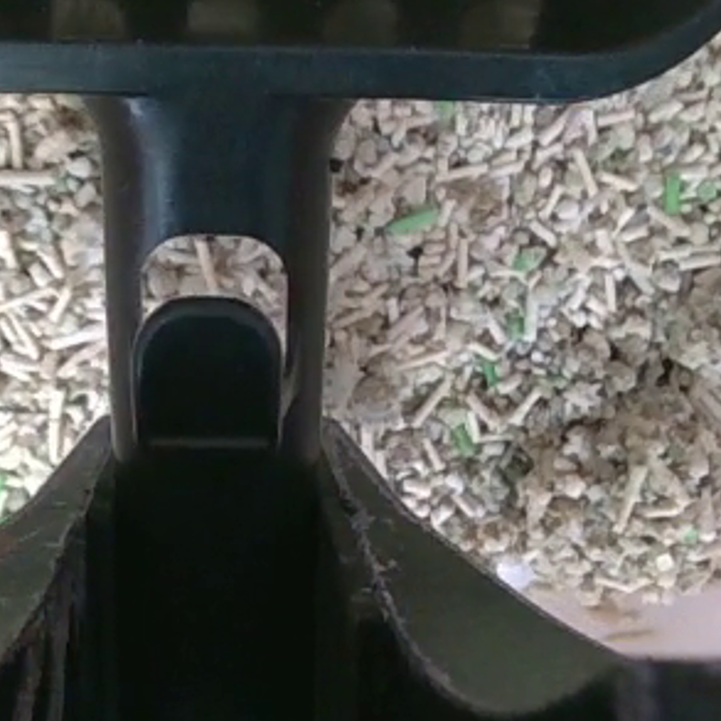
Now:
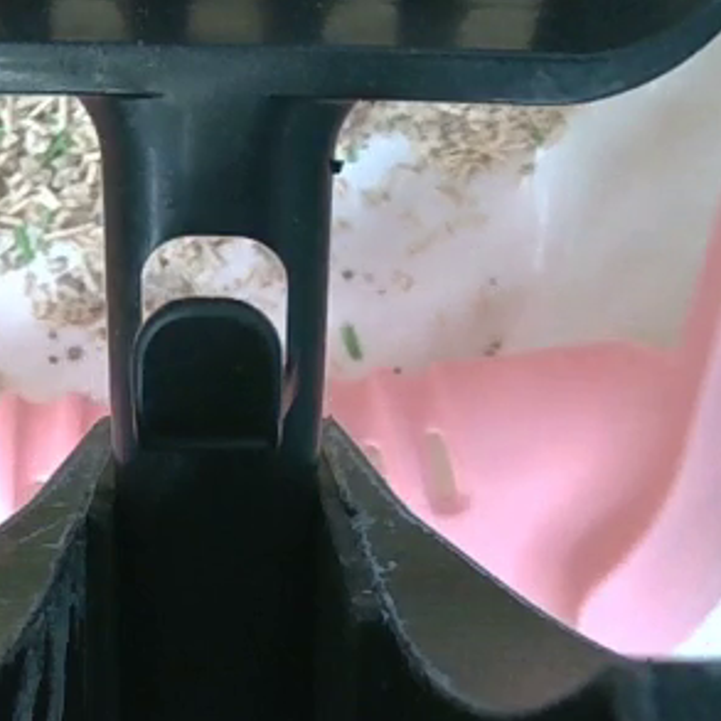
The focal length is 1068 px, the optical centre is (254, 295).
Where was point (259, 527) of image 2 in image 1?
moved
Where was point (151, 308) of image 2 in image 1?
moved
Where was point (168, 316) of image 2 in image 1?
moved
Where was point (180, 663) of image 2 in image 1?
moved
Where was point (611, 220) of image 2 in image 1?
out of view
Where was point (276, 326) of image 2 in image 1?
moved
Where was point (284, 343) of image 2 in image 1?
moved
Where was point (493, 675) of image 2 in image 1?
on the gripper
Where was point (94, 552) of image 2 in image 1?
on the gripper
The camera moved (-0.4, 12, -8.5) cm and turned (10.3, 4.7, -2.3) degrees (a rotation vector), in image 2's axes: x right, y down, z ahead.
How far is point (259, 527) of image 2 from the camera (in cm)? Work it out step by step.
In image 1: it moved, so can't triangulate
Depth by eye ≈ 11.4 cm
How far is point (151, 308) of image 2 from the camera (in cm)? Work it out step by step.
In image 1: it moved, so can't triangulate
Depth by eye ≈ 11.0 cm
